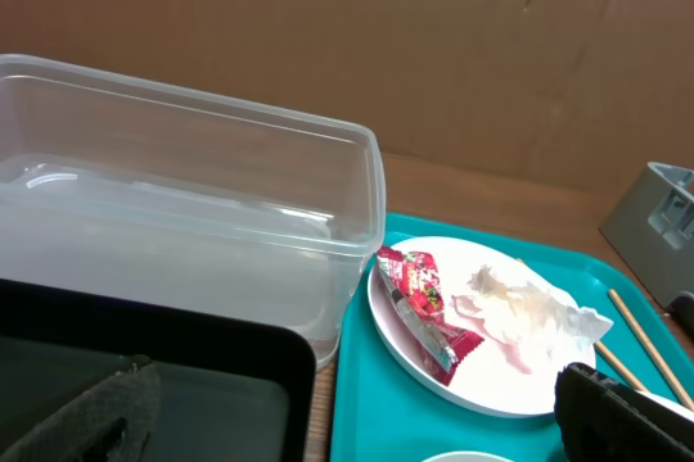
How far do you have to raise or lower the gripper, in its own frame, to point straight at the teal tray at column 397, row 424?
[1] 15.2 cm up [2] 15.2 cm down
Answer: [2] 15.2 cm down
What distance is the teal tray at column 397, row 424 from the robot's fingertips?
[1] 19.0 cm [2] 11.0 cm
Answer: [1] 19.0 cm
